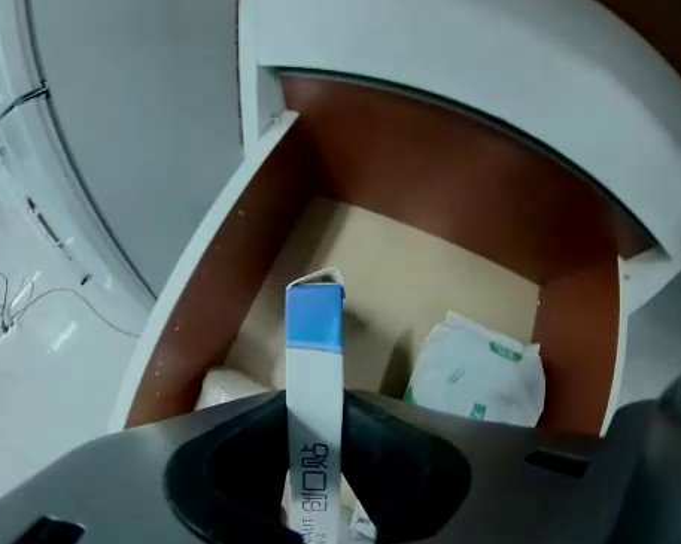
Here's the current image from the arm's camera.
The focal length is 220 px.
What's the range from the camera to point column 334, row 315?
approximately 3.5 in
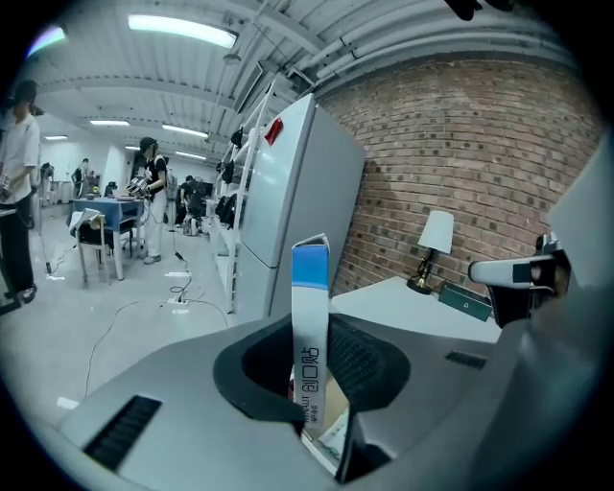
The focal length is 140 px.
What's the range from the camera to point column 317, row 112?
approximately 24.3 in
